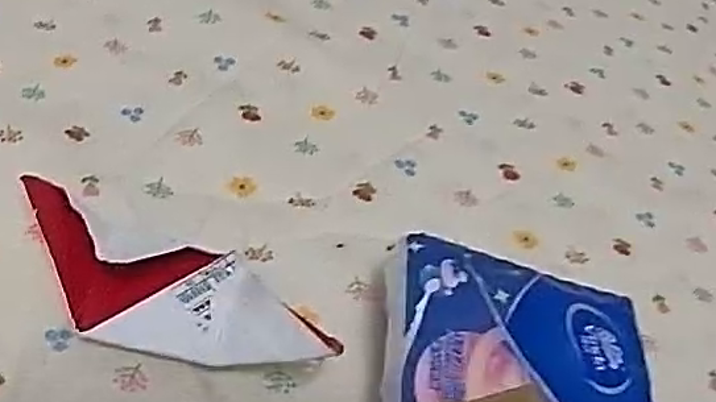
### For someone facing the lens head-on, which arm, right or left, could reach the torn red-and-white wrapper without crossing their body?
Right.

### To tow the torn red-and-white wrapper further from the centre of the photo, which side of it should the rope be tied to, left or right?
Left.

